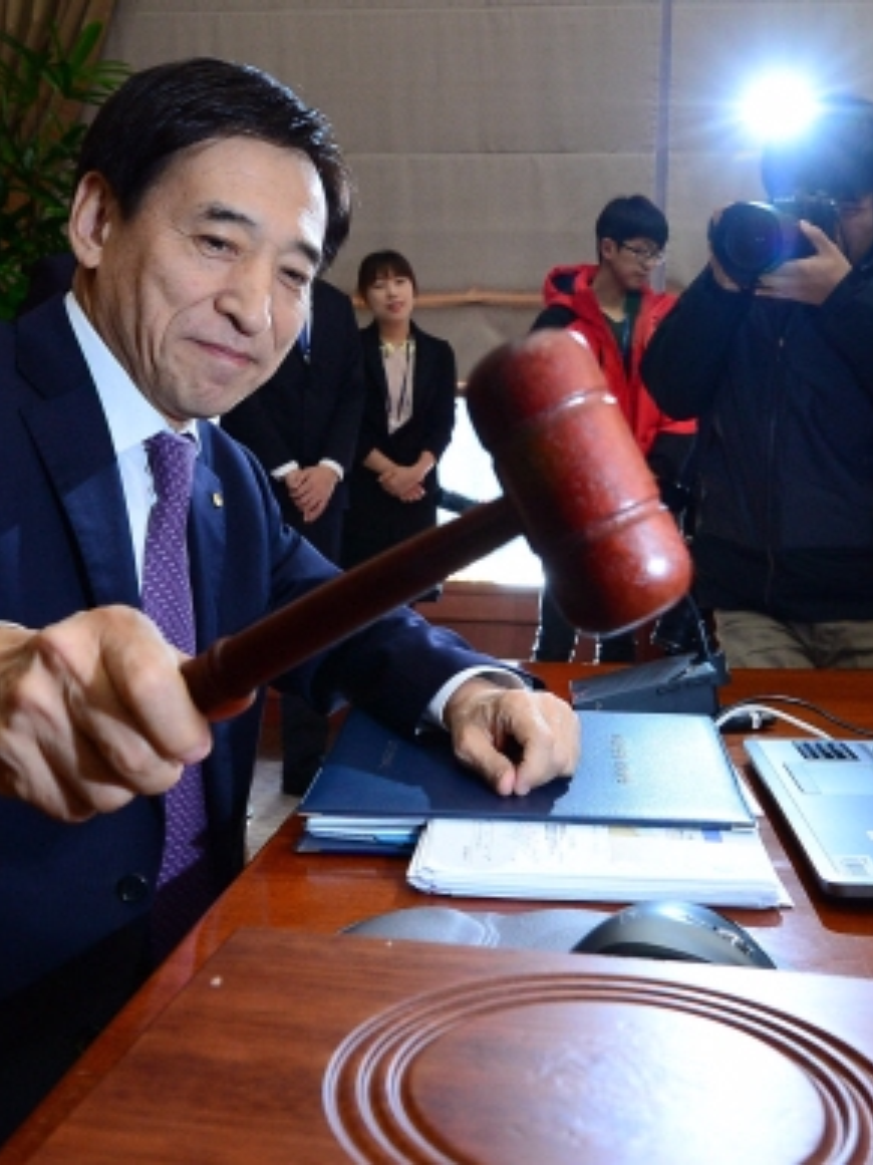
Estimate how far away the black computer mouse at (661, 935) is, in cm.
63.4
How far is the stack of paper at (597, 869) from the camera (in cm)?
84.6
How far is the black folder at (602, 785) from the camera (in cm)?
99.3
